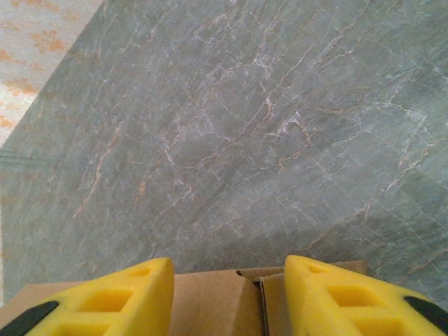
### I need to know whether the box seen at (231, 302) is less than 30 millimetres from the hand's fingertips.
Yes.

